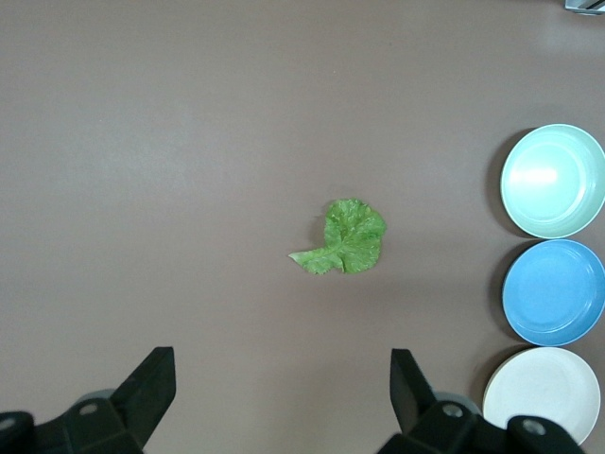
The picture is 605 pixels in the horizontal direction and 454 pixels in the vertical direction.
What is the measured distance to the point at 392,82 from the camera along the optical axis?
621 mm

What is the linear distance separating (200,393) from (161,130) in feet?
1.515

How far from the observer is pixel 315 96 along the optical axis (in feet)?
2.015

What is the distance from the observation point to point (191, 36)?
591mm

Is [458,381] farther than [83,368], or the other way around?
[458,381]

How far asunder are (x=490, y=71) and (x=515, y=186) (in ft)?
0.675

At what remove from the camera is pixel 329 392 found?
0.669 meters

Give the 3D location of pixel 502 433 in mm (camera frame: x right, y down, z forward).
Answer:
(55, 56, 101)

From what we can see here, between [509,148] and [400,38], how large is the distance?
272 millimetres

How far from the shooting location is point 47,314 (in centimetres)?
61.9

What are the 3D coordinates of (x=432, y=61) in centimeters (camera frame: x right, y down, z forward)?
(21.7, -28.9, 62.3)

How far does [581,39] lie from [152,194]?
2.584 feet

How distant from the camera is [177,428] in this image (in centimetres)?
65.6

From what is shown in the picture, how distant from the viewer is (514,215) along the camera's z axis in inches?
25.17

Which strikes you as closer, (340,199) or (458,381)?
(340,199)

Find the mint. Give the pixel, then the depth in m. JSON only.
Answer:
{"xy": [554, 180], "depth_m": 0.648}

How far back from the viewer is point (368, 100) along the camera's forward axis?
622 mm

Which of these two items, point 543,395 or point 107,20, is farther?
point 543,395
